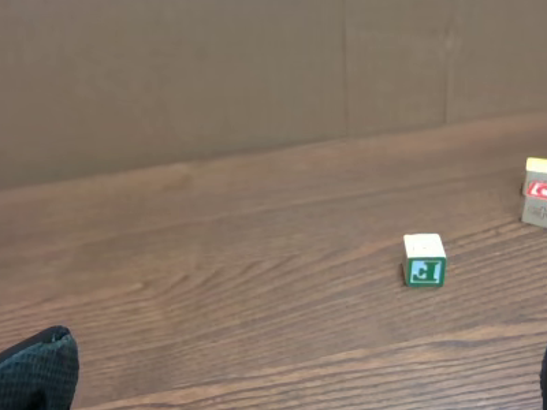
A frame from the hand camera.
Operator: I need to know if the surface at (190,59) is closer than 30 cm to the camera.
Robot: no
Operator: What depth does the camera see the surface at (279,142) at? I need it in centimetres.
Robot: About 64 cm.
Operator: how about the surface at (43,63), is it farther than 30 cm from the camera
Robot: yes
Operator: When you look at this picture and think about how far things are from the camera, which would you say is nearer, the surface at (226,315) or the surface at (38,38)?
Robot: Should be the surface at (226,315).
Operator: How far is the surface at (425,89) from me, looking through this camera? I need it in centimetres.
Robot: About 61 cm from the camera.
